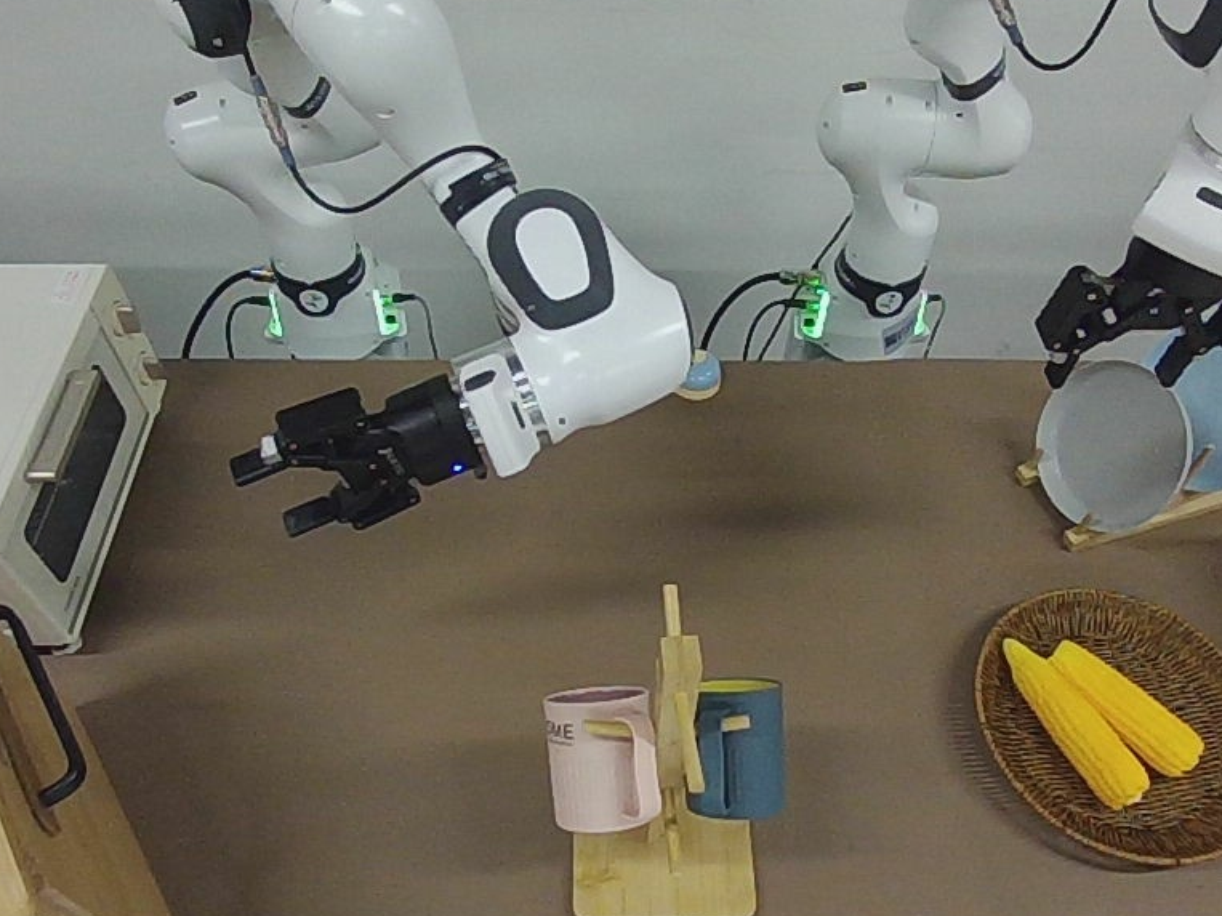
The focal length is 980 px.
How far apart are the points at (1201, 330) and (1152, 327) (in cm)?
3.6
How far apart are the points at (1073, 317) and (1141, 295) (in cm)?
4.6
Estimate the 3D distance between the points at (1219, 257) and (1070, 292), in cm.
12.6
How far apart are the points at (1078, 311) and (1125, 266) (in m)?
0.041
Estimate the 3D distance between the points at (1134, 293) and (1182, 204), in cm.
10.7
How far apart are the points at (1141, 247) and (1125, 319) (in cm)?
5.4
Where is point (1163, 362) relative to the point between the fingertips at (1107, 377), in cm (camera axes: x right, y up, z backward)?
4.3, 1.1, 0.4
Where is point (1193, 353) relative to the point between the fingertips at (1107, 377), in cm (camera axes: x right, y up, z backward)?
5.1, 1.3, 3.1
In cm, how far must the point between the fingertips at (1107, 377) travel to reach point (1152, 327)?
6.6
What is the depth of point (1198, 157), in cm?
60.8
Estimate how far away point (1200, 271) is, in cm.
65.4
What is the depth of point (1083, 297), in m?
0.698
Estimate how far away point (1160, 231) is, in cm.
60.3
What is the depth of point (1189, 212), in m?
0.596
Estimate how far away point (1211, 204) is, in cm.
59.5
